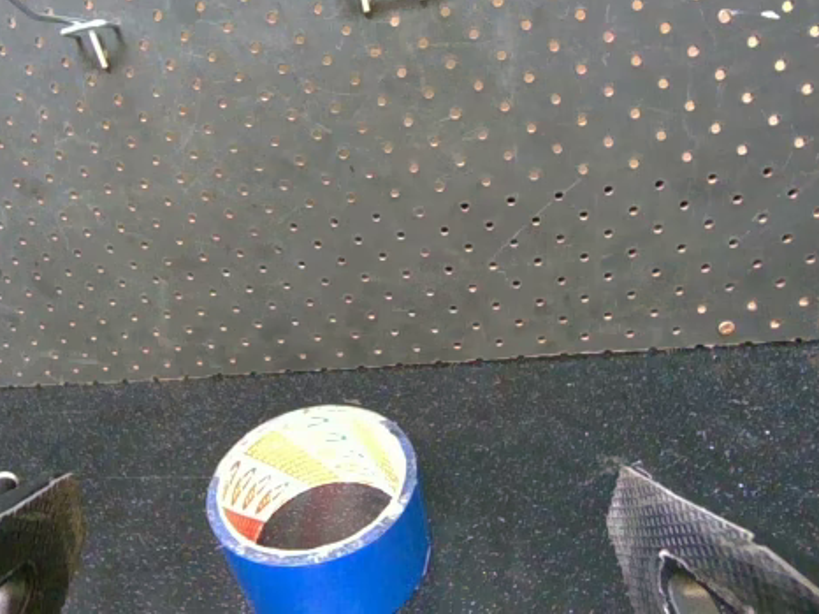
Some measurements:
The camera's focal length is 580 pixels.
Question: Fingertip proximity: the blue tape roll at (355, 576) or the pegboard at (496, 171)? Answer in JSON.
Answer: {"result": "blue tape roll"}

